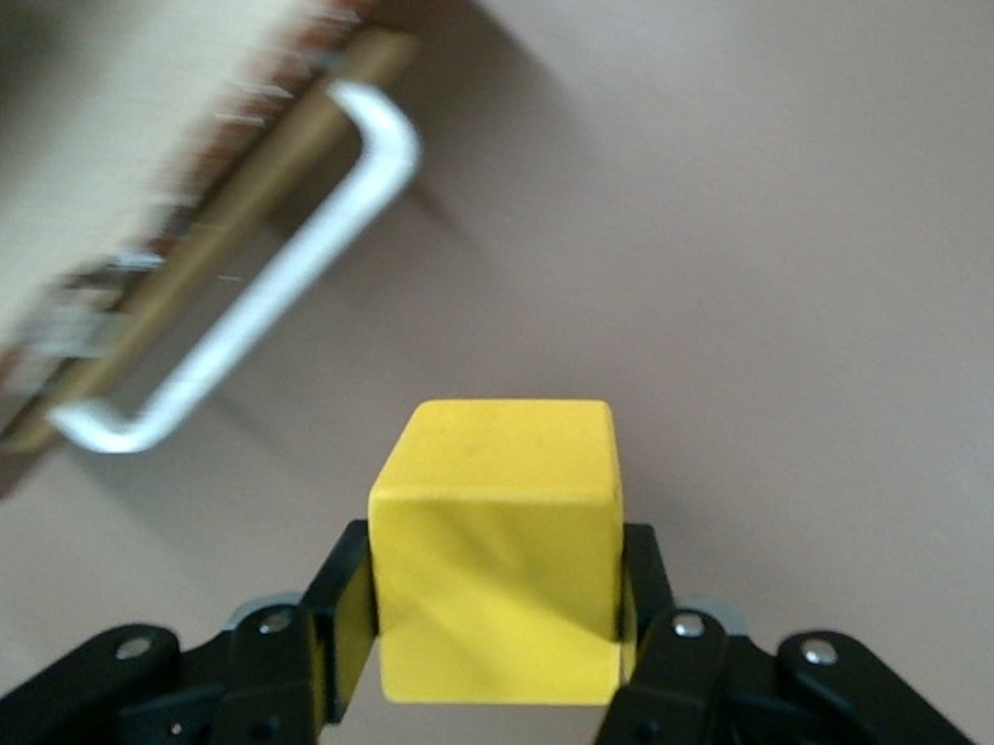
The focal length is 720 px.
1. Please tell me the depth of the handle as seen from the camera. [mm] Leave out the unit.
232
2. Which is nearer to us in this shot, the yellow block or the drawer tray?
yellow block
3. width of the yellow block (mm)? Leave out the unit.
49
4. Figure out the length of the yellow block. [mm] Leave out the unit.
69
